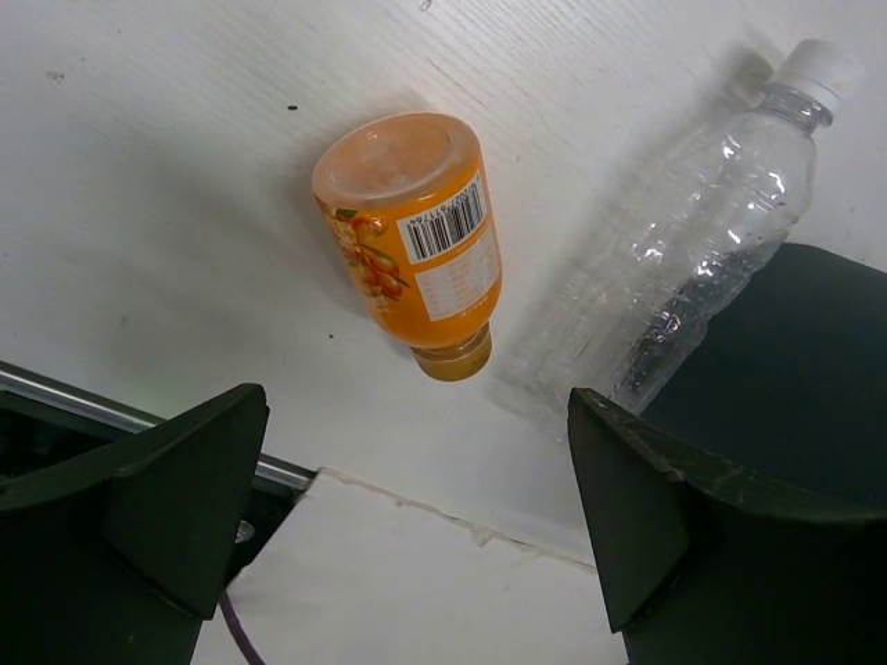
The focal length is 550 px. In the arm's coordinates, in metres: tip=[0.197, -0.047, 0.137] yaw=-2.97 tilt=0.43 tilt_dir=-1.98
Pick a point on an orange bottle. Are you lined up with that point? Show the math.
Orange bottle: at (409, 243)
Spot straight below the gripper: (376, 294)
Error right in the picture ≈ 0.011 m
Error up in the picture ≈ 0.023 m
Picture right, in the arm's axes = (cos(yaw), sin(yaw)) = (cos(-2.97), sin(-2.97)) = (-0.985, -0.171)
Picture up, in the arm's axes = (-sin(yaw), cos(yaw)) = (0.171, -0.985)
Move = error right × picture right + error up × picture up = 0.011 × (-0.985, -0.171) + 0.023 × (0.171, -0.985) = (-0.007, -0.025) m
Target = tip + move = (0.197, -0.047) + (-0.007, -0.025) = (0.190, -0.072) m
Distance to move = √((-0.007)² + (-0.025)²) = 0.026 m
Lined up (within 0.02 m)? 0.026 ≥ 0.02, so no
